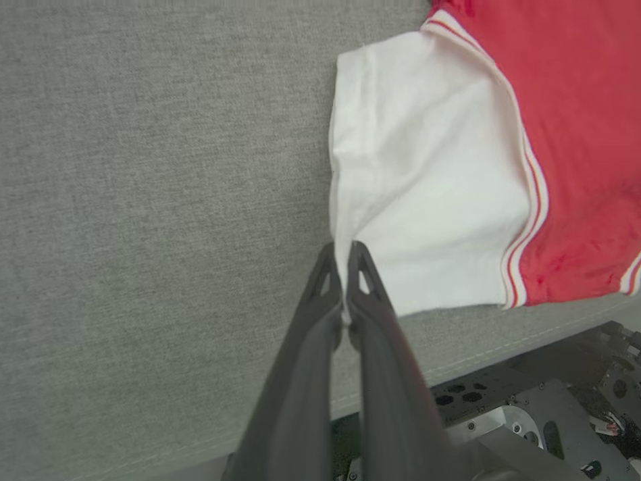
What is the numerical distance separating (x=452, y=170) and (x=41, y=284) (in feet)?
0.60

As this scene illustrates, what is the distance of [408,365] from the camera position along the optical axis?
6.6cm

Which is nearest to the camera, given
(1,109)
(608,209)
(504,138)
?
(1,109)

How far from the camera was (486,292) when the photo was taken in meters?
0.17

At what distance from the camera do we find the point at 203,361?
0.483ft

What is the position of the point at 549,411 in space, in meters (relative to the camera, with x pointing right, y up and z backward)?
(0.286, -0.215, -0.399)

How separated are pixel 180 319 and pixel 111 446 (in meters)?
0.06

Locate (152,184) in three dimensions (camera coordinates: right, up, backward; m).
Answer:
(-0.070, 0.023, -0.138)

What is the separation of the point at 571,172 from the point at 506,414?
0.33 m

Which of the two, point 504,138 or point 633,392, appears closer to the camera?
point 504,138

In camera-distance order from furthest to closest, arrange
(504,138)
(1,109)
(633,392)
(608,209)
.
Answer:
1. (633,392)
2. (608,209)
3. (504,138)
4. (1,109)

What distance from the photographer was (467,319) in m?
0.17

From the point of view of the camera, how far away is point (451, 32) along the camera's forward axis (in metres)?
0.15

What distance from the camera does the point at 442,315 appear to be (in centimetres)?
17.2

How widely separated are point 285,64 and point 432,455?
15.4 centimetres

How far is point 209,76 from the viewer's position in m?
0.14

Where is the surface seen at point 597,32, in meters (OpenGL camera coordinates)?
(0.168, 0.127, -0.183)

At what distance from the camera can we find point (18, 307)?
13.0 cm

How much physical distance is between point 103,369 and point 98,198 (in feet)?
0.23

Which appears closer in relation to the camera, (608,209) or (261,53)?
(261,53)

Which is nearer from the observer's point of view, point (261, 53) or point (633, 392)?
point (261, 53)

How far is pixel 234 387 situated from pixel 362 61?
16.0cm

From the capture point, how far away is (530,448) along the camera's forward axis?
0.33 m
